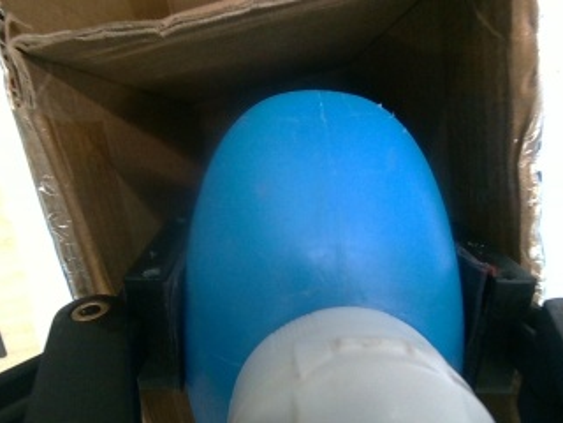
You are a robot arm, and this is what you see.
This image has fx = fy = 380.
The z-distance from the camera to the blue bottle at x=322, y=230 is 7.1 centimeters.
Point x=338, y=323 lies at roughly 6.1 centimeters from the camera.
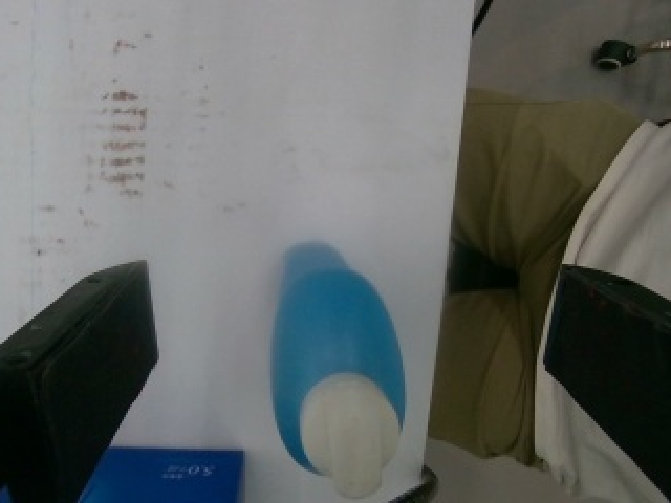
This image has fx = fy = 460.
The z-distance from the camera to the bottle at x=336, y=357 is 16.2 centimeters.
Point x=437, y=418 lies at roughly 49.5 centimeters from the camera.
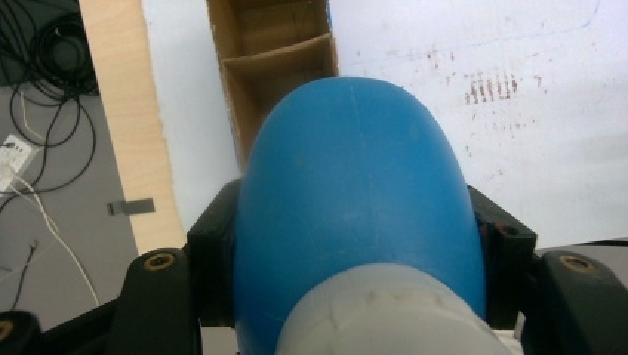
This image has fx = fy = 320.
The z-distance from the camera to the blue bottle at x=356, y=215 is 6.9 centimeters.
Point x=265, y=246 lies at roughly 7.2 centimeters from the camera.
